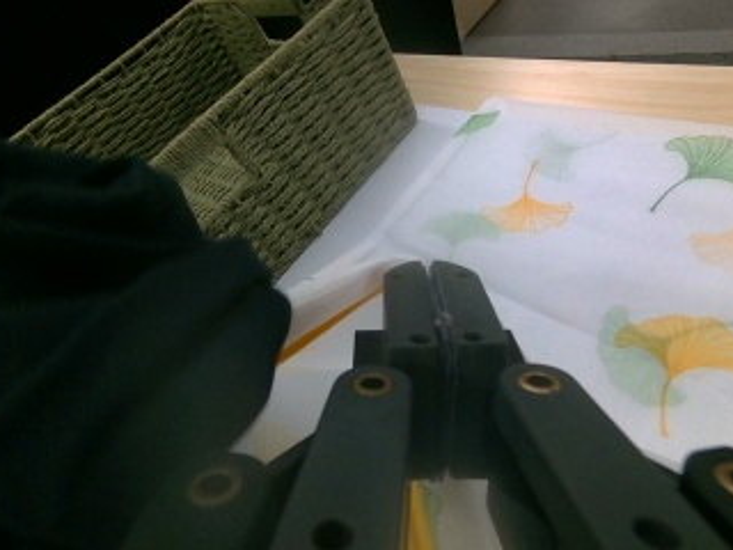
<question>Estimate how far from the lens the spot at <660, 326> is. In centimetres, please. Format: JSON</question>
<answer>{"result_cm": 23.0}</answer>
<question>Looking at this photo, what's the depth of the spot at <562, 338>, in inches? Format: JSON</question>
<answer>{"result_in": 9.8}</answer>
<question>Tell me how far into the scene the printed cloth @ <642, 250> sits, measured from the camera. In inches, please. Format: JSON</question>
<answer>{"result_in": 10.2}</answer>
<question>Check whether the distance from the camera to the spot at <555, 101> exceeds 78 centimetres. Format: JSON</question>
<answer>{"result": false}</answer>
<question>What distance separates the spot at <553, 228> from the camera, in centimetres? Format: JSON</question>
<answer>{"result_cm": 29.1}</answer>
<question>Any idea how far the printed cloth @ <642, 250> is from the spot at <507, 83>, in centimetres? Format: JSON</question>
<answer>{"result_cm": 22.6}</answer>
